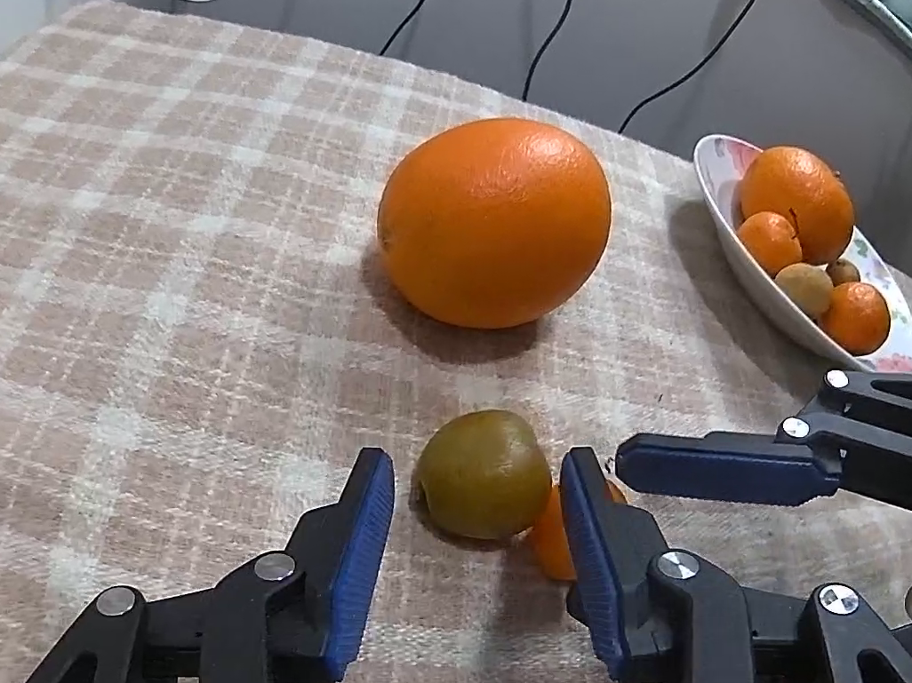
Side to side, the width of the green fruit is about 1.3 inches.
